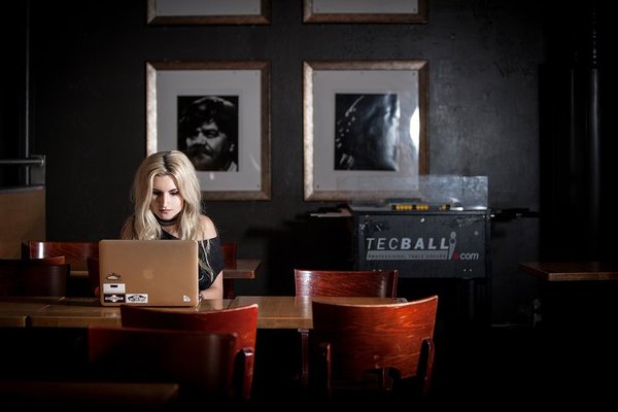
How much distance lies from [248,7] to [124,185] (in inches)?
65.8

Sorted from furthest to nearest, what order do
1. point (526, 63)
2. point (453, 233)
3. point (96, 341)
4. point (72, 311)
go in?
1. point (526, 63)
2. point (453, 233)
3. point (72, 311)
4. point (96, 341)

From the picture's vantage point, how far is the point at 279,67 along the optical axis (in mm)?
6277

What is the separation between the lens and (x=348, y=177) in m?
6.30

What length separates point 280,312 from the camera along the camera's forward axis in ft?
10.7

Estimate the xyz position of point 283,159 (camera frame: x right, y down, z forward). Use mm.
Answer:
(-194, -361, 6309)

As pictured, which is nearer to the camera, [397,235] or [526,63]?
[397,235]

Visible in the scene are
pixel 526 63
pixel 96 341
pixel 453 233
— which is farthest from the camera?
pixel 526 63

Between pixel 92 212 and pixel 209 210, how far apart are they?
91cm

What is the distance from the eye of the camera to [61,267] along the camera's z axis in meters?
3.95

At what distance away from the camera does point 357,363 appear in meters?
2.91

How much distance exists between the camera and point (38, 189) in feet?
20.1

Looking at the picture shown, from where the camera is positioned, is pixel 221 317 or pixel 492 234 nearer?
pixel 221 317

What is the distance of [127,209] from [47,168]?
691mm

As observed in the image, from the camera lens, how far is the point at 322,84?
6273 mm

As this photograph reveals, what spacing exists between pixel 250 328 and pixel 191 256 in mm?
496

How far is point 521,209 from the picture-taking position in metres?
5.70

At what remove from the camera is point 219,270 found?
13.3 ft

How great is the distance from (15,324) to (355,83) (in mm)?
3767

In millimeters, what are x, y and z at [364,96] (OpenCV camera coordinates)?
(422, -840, 6281)

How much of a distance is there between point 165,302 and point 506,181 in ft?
12.3

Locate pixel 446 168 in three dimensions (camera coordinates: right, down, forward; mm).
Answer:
(1056, -289, 6301)
